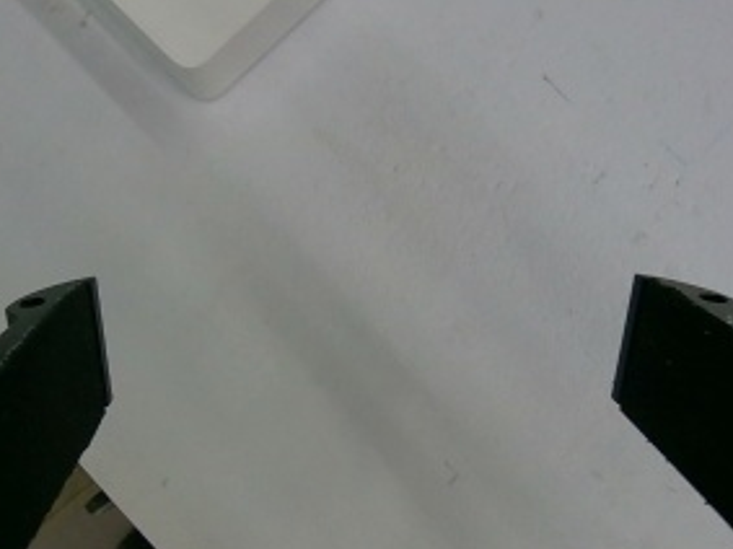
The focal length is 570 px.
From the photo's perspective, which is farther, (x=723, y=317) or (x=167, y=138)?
(x=167, y=138)

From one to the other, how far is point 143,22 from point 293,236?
3.76 inches

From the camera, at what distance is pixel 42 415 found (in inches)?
2.92

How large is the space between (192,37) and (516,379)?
173 mm

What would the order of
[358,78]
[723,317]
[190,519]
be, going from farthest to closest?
[358,78], [190,519], [723,317]

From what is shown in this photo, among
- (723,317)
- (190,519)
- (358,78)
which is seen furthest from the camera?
(358,78)

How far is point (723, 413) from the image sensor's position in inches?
3.26

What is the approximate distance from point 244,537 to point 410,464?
67 millimetres

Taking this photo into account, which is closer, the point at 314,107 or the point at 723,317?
the point at 723,317

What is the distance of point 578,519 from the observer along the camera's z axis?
216 millimetres

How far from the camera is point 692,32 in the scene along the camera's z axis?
9.36 inches

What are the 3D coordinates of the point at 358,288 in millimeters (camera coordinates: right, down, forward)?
(-4, 5, 218)

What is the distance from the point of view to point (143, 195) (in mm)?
215

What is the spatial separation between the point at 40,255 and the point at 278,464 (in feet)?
0.409

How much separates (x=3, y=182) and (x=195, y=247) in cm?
8.4

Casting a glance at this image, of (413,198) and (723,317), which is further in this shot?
(413,198)

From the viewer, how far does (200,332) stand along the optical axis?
0.212m

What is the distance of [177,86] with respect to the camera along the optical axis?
0.723ft

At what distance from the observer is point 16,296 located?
0.681ft

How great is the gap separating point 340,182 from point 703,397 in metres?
0.157

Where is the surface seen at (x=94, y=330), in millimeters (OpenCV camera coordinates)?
(-48, 10, 94)

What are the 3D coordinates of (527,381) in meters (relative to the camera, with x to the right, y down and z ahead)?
(0.059, 0.040, 0.219)

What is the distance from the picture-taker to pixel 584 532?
0.216 metres
